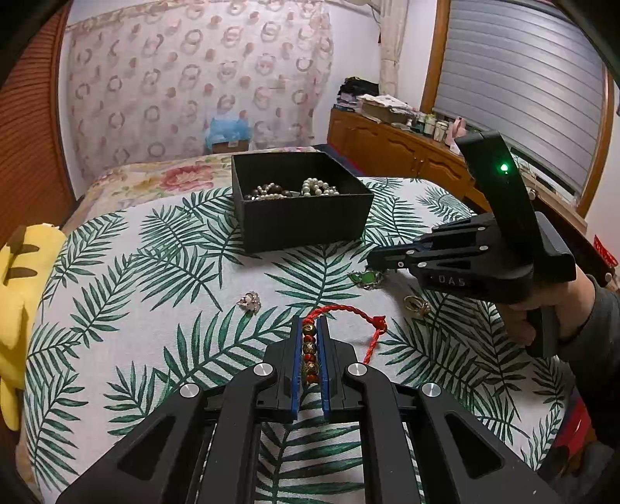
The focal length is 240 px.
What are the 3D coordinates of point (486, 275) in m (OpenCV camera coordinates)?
(0.103, 0.007, 0.111)

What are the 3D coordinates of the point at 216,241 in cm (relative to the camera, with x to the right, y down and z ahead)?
(-9.5, -2.3, 22.9)

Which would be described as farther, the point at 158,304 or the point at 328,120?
the point at 328,120

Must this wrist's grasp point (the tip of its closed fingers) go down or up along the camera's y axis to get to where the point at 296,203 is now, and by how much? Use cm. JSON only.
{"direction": "up", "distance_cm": 8.6}

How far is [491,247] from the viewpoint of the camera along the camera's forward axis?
129mm

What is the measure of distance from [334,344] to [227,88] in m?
2.133

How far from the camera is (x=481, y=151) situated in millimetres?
96

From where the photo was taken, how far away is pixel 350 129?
1836mm

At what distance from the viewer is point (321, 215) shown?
0.218 m

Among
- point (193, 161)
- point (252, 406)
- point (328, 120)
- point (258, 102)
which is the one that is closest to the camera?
point (252, 406)

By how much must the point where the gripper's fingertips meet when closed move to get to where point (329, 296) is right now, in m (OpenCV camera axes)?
(0.016, -0.008, 0.066)

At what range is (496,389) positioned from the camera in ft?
0.450

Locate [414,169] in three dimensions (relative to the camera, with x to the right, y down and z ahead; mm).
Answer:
(700, -630, 1397)

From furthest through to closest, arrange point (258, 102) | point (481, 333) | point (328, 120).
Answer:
point (328, 120) > point (258, 102) > point (481, 333)

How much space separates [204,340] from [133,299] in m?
0.082

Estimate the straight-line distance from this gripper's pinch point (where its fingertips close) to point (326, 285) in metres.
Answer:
0.078

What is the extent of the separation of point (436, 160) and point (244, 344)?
4.993 ft

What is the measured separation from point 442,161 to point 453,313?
4.489 ft

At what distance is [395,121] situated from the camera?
147.9 centimetres

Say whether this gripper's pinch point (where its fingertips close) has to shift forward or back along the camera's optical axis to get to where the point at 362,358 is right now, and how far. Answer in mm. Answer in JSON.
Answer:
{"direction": "forward", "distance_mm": 27}

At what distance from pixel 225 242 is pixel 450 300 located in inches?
9.25

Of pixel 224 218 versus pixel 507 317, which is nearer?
pixel 507 317

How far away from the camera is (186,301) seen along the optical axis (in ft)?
0.568

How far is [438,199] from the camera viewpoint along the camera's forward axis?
1.288 feet

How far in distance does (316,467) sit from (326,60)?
2.450 m

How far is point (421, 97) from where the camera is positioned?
4.902 ft

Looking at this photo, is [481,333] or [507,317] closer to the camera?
[507,317]
